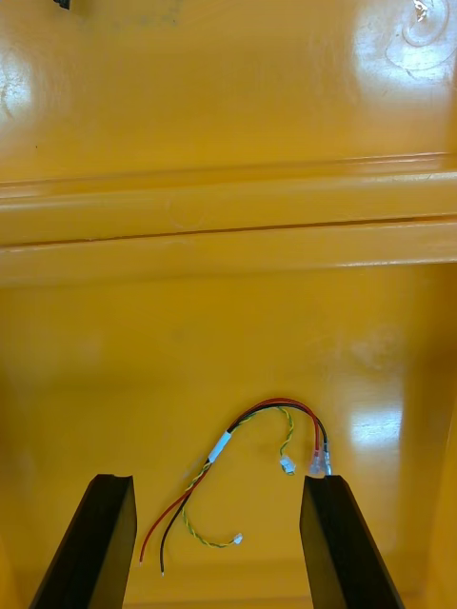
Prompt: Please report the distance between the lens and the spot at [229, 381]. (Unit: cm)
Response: 21.9 cm

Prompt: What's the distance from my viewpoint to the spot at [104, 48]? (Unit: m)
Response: 0.162 m

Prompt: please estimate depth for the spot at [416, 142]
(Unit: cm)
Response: 17.7 cm

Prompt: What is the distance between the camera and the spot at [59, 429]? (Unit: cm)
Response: 22.9 cm

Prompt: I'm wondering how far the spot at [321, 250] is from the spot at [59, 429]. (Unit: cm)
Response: 19.3 cm

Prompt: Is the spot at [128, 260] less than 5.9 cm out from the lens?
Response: no

